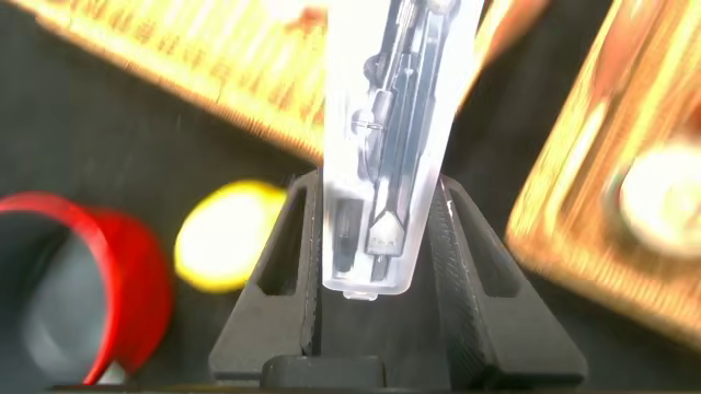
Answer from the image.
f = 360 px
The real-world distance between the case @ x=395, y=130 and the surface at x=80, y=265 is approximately 32.3 centimetres.
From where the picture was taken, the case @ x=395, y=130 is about 10.5 centimetres away.
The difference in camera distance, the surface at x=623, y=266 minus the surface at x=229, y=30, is -6.2 centimetres.
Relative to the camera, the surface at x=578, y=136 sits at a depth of 21.7 centimetres.
